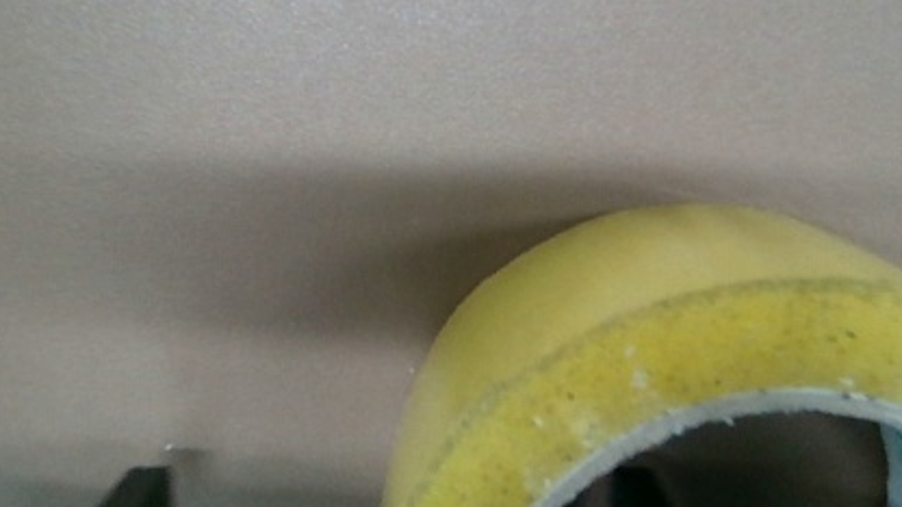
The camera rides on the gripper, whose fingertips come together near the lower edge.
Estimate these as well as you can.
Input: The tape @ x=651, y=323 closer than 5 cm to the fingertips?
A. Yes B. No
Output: B
